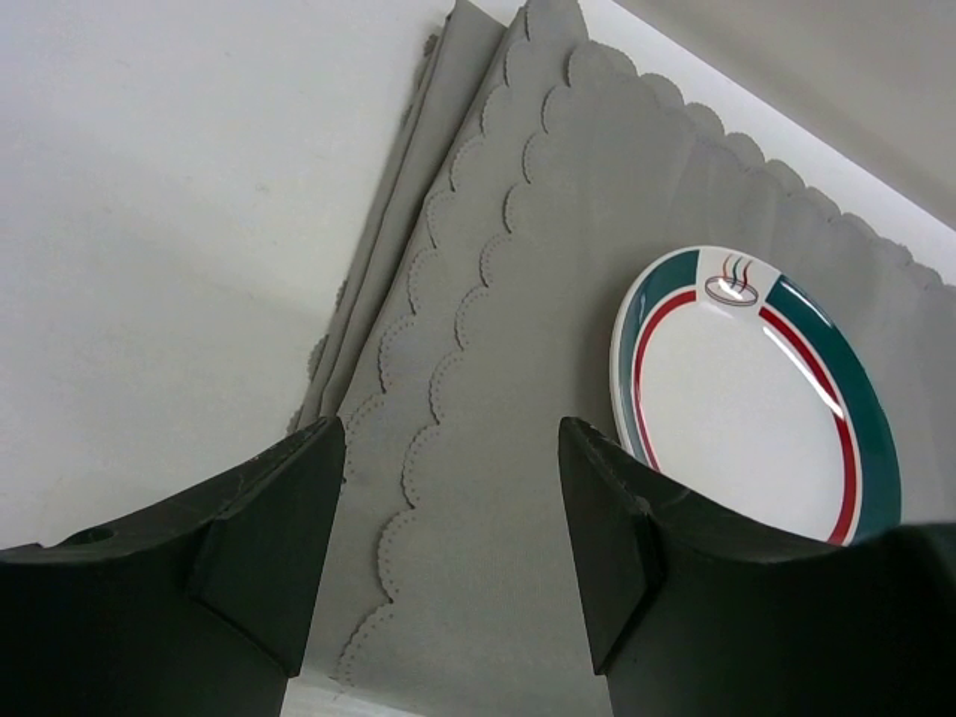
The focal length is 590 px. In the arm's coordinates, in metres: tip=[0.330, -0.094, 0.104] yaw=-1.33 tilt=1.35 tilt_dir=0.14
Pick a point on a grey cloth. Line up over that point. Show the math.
Grey cloth: at (459, 59)
Going straight down, the gripper lands at: (378, 495)
Gap right in the image: about 0.023 m
Gap up in the image: about 0.238 m
Image right, in the arm's axes = (cos(yaw), sin(yaw)) = (cos(-1.33), sin(-1.33)) = (0.238, -0.971)
Image up, in the arm's axes = (-sin(yaw), cos(yaw)) = (0.971, 0.238)
Move = gap right * image right + gap up * image up = 0.023 * (0.238, -0.971) + 0.238 * (0.971, 0.238) = (0.237, 0.034) m
Target = tip + move = (0.330, -0.094) + (0.237, 0.034) = (0.567, -0.060) m
Distance to move = sqrt(0.237^2 + 0.034^2) = 0.239 m
Already lined up (within 0.02 m)? 0.239 >= 0.02, so no
